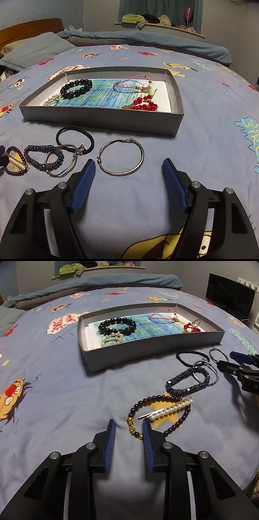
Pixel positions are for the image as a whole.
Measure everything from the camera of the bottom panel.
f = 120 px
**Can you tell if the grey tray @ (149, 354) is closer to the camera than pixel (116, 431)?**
No

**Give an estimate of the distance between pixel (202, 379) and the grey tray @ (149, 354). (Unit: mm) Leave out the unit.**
86

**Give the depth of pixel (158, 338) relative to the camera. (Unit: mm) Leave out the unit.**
156

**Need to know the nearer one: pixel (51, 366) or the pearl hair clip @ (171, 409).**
pearl hair clip @ (171, 409)

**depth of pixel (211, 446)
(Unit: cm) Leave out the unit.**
10.3

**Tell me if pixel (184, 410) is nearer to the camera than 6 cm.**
No

